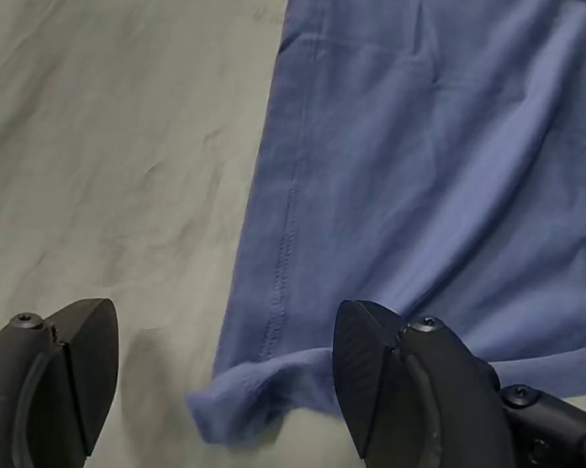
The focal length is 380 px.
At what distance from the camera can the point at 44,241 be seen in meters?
0.123

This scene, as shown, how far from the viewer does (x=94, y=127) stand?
13.8 centimetres

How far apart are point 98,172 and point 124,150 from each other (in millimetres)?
15

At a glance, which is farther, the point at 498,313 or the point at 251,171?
the point at 498,313

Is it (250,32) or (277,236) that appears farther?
(250,32)

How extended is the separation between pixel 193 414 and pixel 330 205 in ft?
0.325

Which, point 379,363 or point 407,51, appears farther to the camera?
point 407,51

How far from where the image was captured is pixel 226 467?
0.425ft

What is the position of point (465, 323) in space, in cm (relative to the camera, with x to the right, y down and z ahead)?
(8.5, 4.8, 17.7)

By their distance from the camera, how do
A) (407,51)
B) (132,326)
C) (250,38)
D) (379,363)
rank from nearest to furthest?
(379,363), (132,326), (250,38), (407,51)

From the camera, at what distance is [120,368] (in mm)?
124

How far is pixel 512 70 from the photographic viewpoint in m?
0.214

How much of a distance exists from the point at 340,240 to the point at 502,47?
0.189 metres

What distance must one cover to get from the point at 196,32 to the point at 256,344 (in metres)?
0.146

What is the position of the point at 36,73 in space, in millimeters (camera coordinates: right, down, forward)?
(-119, -70, 135)

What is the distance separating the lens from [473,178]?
7.22 inches

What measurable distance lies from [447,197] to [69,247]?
170mm

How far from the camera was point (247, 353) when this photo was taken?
13.8 cm

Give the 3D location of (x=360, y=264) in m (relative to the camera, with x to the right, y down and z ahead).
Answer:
(0.028, 0.013, 0.159)

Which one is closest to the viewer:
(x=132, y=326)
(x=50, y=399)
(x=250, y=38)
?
(x=50, y=399)

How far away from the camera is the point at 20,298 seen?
0.382 ft

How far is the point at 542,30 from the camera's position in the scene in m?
0.243

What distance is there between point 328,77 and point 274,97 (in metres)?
0.033
